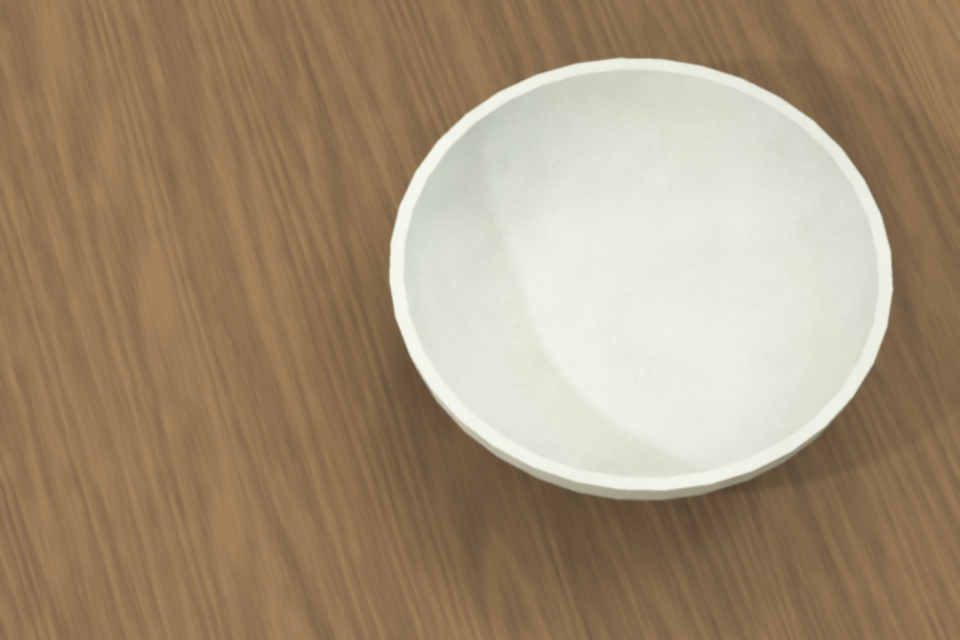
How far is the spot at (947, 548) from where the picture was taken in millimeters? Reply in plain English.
About 742 mm from the camera.

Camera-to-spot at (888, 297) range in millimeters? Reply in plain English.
Looks like 735 mm.

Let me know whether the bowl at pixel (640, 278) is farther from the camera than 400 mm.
yep

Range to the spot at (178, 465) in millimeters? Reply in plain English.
It's roughly 751 mm from the lens.

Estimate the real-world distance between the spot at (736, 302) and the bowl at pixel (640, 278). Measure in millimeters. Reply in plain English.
roughly 23 mm

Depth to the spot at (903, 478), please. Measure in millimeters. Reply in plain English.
Roughly 751 mm from the viewpoint.

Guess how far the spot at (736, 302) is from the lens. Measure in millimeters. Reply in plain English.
Somewhere near 769 mm.

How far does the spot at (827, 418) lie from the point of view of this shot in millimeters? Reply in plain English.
719 mm, roughly.

